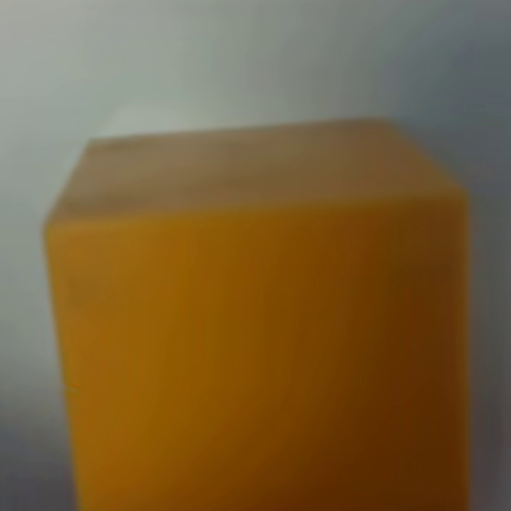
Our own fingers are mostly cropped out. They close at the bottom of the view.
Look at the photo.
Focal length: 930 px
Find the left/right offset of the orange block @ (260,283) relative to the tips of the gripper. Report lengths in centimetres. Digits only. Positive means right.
0.5
